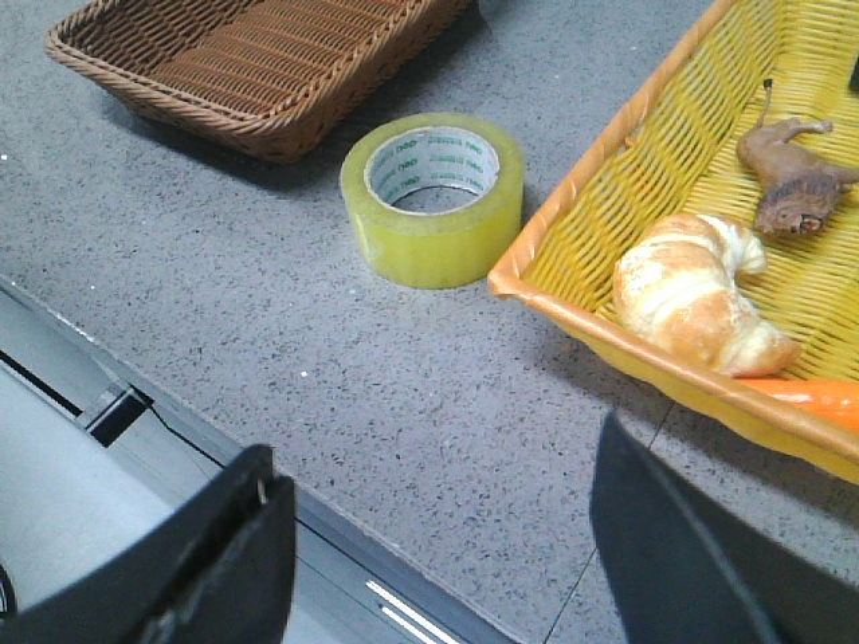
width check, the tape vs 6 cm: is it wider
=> yes
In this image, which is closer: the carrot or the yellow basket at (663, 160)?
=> the carrot
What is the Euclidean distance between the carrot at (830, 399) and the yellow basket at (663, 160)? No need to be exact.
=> 17 cm
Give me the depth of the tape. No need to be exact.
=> 37 cm
